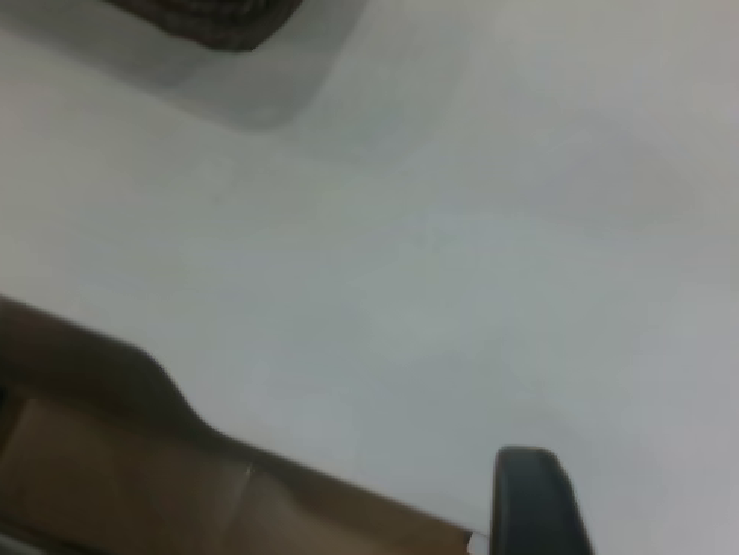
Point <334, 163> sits 18.6 in from the camera.
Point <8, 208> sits 18.1 in from the camera.
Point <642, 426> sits 17.5 in from the camera.
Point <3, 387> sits 51.2 in from the camera.
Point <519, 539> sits 3.9 in from the camera.
